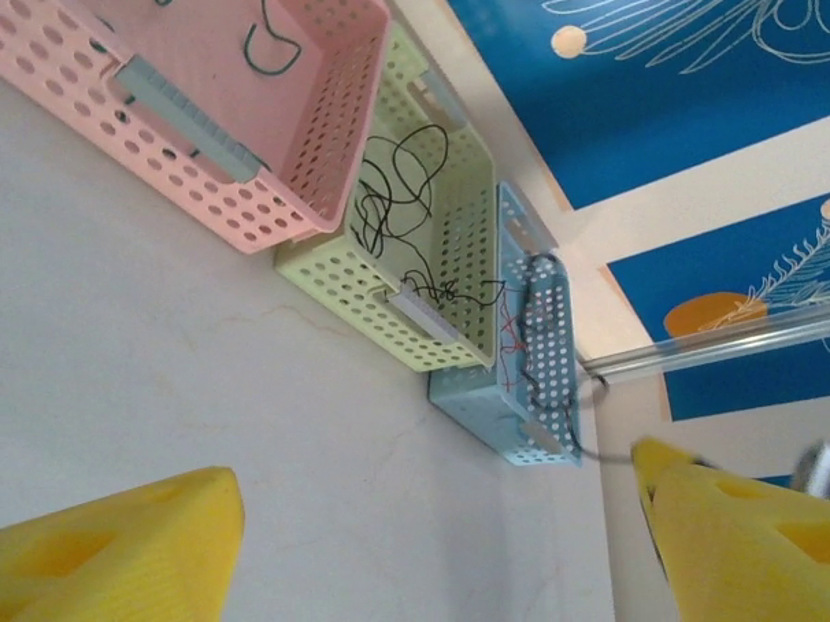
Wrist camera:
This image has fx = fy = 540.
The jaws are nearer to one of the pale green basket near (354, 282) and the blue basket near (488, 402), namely the pale green basket.
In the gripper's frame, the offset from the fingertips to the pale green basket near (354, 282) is 6.8 centimeters to the left, 9.7 centimeters down and 29.9 centimeters forward.
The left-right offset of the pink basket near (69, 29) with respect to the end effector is 17.3 centimeters to the left.
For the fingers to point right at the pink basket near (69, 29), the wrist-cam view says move up.
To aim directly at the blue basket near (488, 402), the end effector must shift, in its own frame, down.
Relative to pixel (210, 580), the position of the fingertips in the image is higher.
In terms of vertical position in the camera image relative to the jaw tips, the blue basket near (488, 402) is further up.
